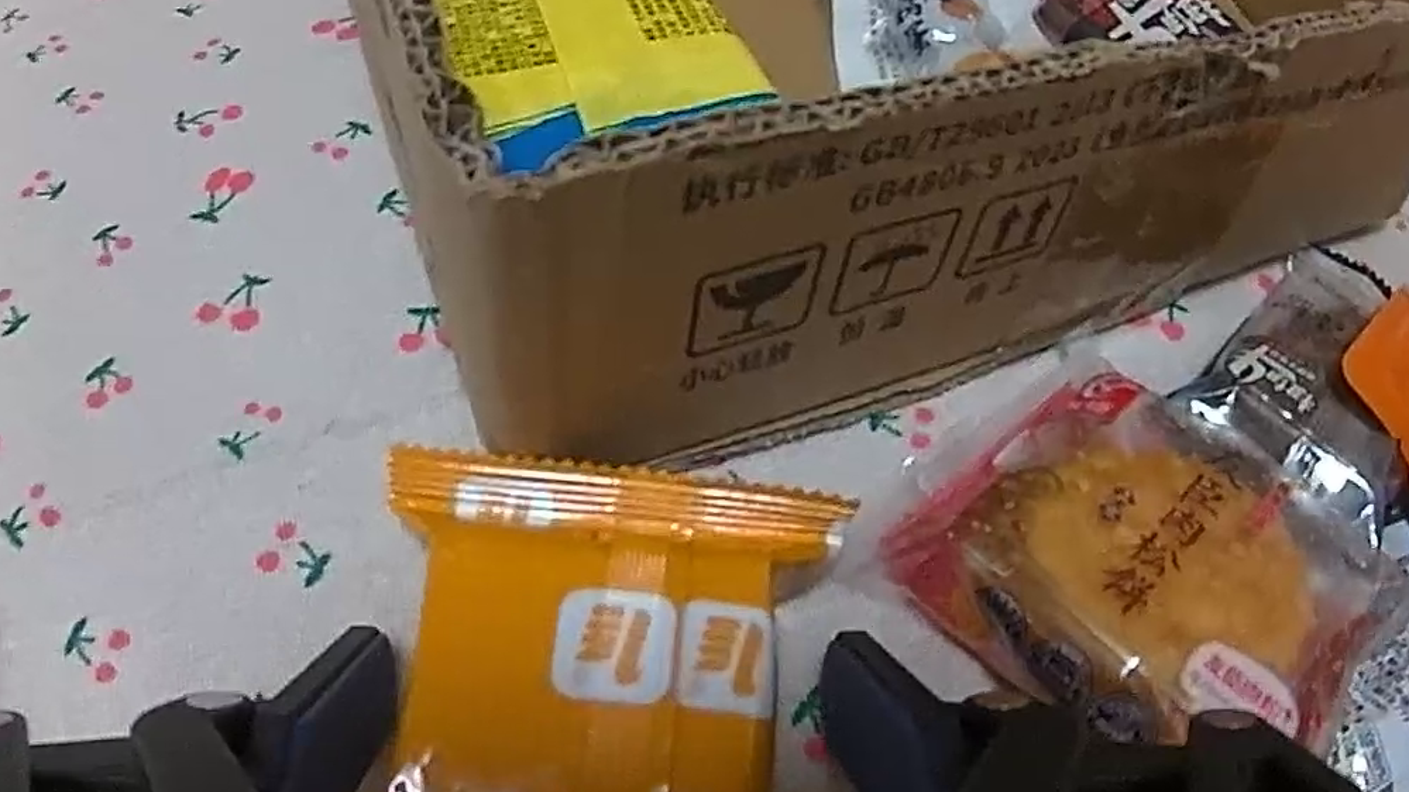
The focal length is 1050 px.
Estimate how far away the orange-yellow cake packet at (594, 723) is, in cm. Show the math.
Physical size ≈ 4.9 cm
Edge pixels: (403, 702), (773, 744)
Size in the image = √((773 − 403)² + (744 − 702)²) = 372 px
Depth = focal length × physical size ÷ size in the image = 1050 × 4.9 ÷ 372 = 13.8 cm
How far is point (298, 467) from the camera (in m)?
0.183
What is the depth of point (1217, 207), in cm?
18.3
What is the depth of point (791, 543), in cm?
15.2
